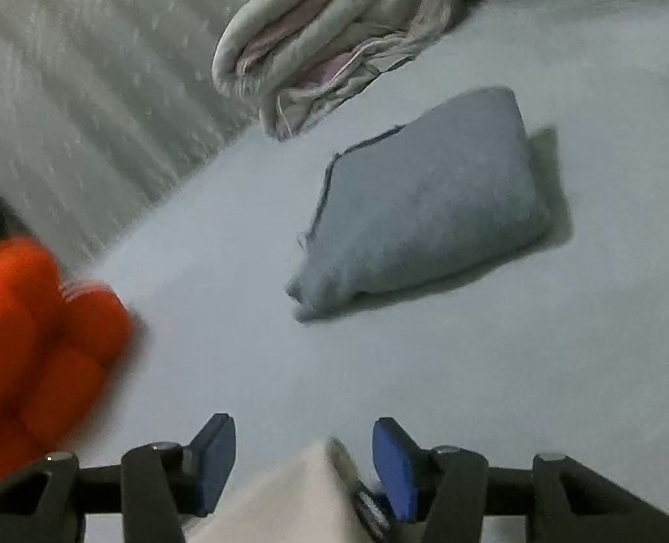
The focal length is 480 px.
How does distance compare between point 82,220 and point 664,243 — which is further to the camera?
point 82,220

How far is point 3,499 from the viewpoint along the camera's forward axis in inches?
2.55

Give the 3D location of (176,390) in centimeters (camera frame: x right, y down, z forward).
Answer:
(-15.7, 11.7, 45.1)

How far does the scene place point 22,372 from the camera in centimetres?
46.9

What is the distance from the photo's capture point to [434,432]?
232 mm

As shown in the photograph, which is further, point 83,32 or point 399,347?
point 83,32

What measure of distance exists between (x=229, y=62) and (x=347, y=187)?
0.58 m

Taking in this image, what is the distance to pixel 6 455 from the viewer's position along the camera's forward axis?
47.8cm

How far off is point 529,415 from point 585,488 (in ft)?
0.46

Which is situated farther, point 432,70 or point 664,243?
point 432,70

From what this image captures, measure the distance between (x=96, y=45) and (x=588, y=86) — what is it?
2329 mm

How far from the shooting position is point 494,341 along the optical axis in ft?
0.82

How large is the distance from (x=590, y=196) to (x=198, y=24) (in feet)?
7.36

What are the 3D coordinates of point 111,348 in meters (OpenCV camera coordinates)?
(-0.297, 0.099, 0.588)

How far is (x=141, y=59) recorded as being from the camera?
2.06 metres

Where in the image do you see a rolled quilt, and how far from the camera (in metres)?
(335, 22), 0.816 metres

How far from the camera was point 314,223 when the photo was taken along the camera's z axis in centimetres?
41.4

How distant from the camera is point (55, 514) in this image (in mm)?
62
